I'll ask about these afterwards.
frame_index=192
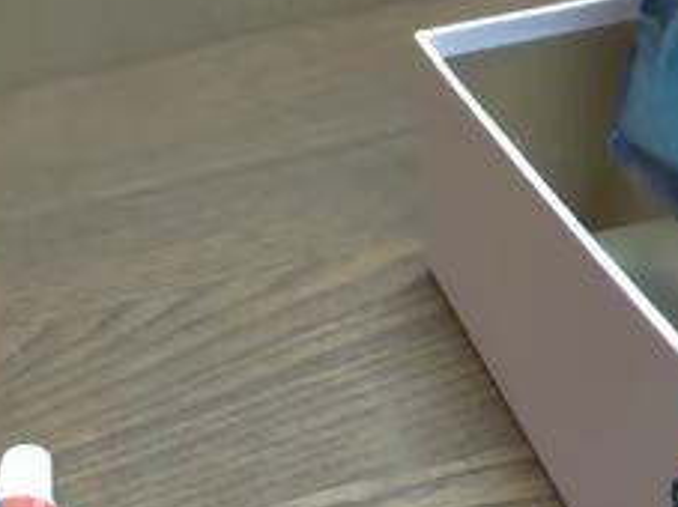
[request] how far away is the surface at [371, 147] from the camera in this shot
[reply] Roughly 48.3 cm.
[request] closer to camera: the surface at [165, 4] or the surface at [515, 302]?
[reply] The surface at [515, 302].
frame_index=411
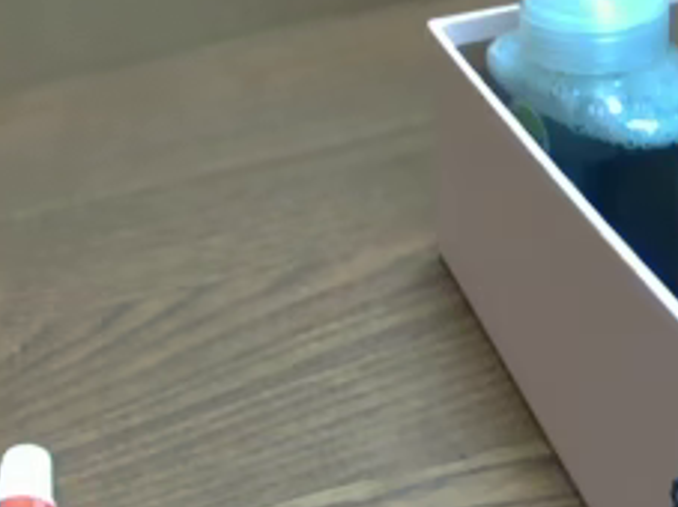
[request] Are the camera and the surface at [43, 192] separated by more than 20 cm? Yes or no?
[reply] Yes.
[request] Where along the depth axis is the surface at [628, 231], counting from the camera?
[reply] Roughly 29.5 cm.
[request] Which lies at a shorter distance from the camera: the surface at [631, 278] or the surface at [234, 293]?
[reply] The surface at [631, 278].
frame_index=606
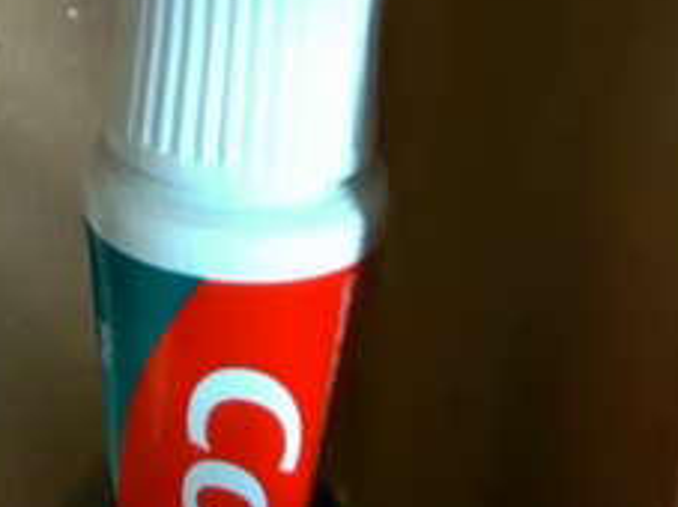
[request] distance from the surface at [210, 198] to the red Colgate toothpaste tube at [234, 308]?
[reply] Roughly 0.7 cm.
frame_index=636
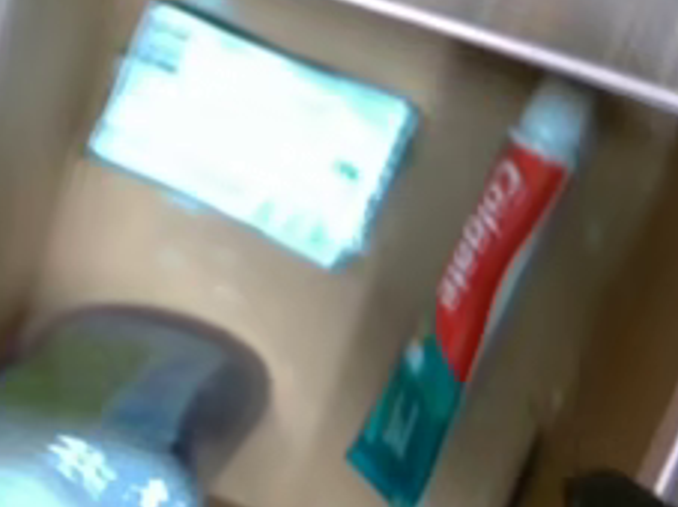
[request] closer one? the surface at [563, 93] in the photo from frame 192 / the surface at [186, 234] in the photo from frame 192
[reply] The surface at [563, 93] in the photo from frame 192.
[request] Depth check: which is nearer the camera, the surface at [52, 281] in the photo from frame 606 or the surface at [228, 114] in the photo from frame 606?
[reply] The surface at [228, 114] in the photo from frame 606.
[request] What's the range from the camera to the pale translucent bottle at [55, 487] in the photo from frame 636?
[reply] Roughly 23.6 cm.
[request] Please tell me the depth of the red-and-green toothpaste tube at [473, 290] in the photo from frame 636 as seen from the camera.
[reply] Roughly 32.2 cm.
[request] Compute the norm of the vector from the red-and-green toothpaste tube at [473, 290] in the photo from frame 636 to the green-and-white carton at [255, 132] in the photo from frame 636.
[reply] Roughly 8.8 cm.
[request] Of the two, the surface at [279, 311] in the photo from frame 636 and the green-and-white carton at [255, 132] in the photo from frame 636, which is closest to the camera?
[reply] The green-and-white carton at [255, 132] in the photo from frame 636.
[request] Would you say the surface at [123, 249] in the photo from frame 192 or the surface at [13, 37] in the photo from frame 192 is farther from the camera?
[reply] The surface at [13, 37] in the photo from frame 192.
